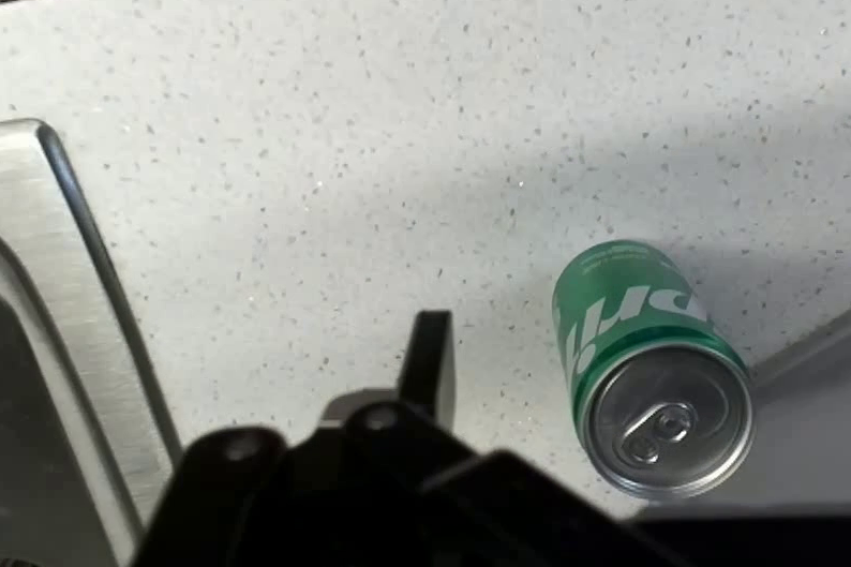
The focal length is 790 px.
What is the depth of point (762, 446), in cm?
36.1
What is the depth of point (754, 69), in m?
0.31
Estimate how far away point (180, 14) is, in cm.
29.9
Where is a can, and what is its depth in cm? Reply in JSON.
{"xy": [659, 383], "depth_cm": 24.7}
